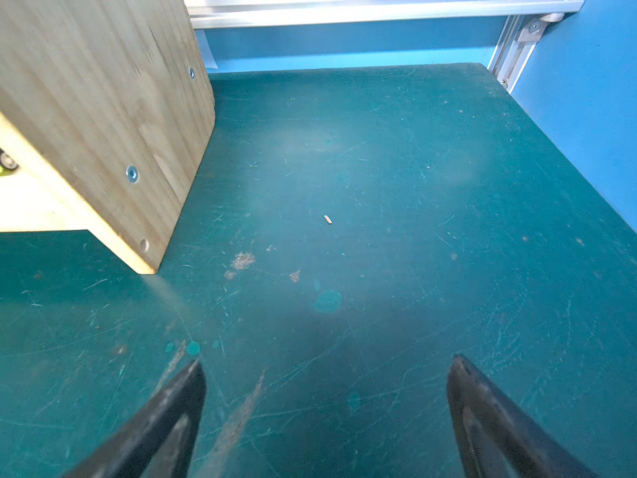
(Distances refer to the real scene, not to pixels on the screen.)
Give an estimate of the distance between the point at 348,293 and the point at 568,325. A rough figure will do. 14 cm.
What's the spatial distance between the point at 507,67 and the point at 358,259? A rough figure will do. 36 cm.
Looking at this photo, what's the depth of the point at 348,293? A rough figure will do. 18 cm.
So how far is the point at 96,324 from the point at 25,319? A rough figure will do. 5 cm.
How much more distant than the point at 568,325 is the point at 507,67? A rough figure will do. 18 cm.
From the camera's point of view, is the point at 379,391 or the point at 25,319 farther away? The point at 25,319.
